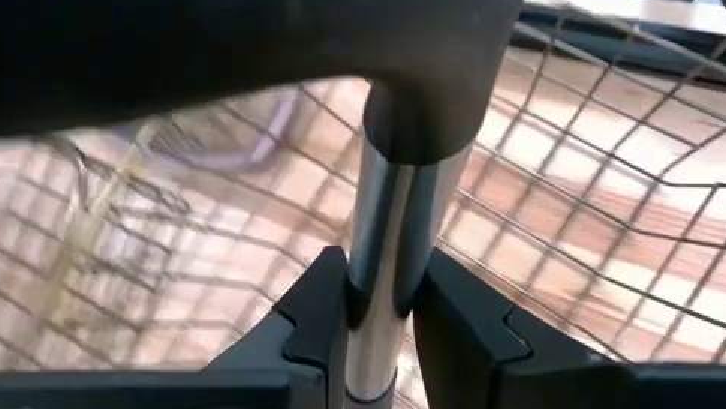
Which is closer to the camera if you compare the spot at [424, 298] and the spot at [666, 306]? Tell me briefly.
Looks like the spot at [424, 298].
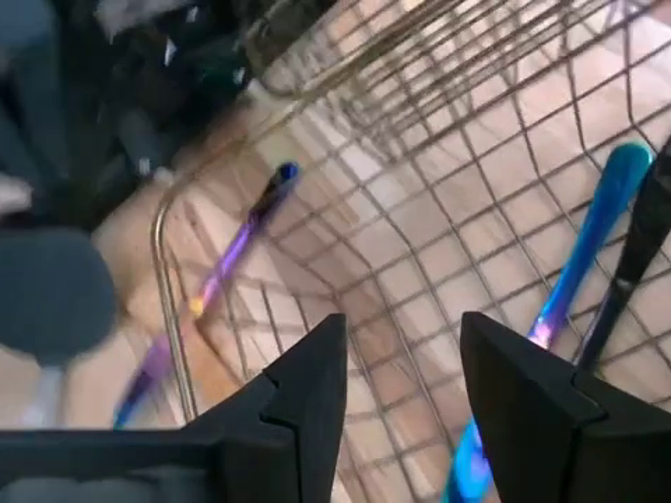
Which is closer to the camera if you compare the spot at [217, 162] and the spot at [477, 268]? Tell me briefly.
Looks like the spot at [477, 268].
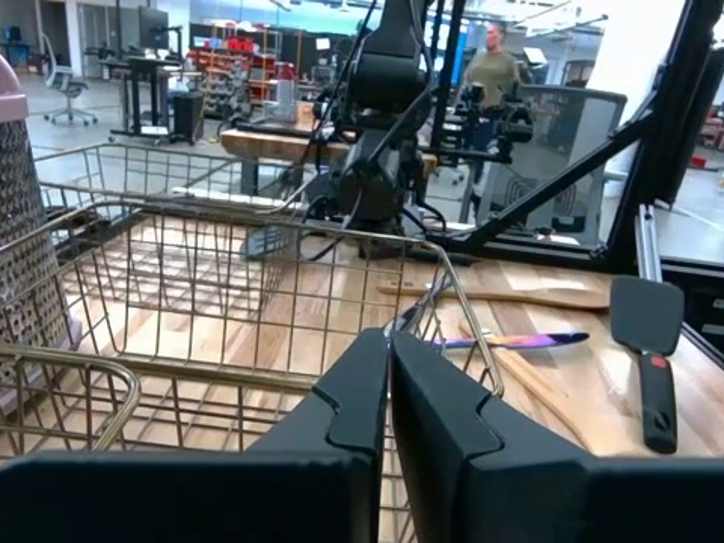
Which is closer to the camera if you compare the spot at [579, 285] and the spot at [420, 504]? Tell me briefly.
Looks like the spot at [420, 504].
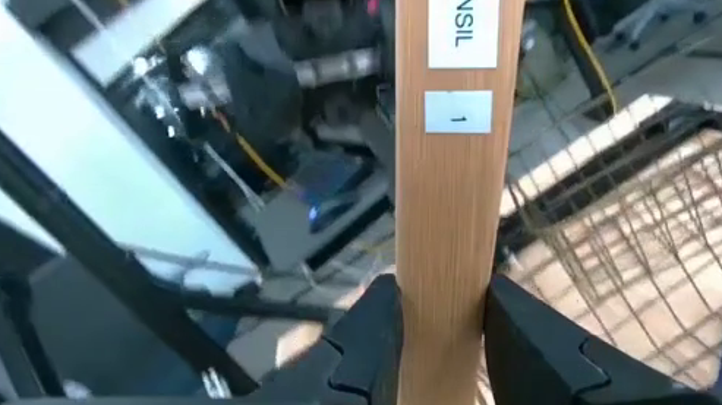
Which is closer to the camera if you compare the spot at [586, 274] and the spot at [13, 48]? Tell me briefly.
Looks like the spot at [586, 274].
